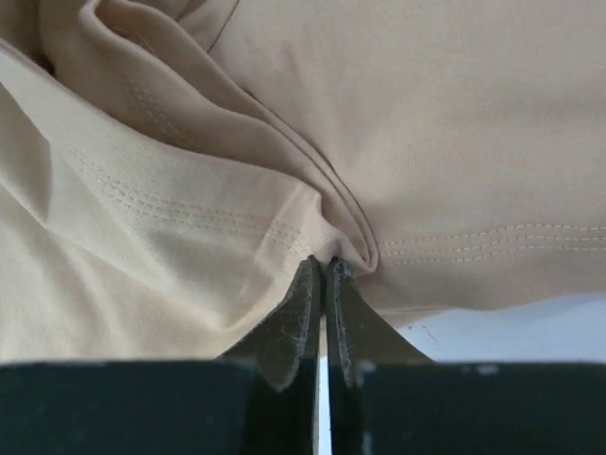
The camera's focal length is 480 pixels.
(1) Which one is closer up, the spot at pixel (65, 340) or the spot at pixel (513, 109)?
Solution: the spot at pixel (513, 109)
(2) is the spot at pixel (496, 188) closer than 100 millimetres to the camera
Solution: no
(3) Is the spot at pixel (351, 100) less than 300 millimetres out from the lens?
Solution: yes
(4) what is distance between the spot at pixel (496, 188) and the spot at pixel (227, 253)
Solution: 83 millimetres
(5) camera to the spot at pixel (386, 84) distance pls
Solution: 134 millimetres
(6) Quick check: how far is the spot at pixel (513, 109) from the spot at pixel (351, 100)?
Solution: 45 millimetres
